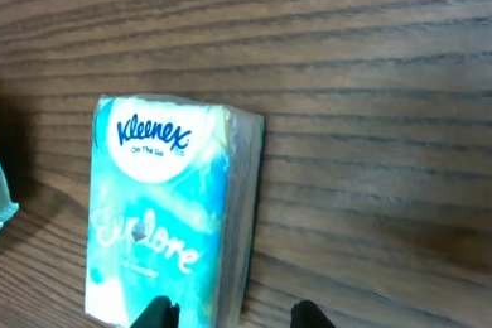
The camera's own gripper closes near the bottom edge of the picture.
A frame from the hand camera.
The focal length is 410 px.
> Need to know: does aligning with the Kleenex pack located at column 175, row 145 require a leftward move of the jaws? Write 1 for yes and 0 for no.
1
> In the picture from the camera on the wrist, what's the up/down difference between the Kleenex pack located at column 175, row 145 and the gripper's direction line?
1.1 inches up
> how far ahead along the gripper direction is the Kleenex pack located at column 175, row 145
1.5 inches
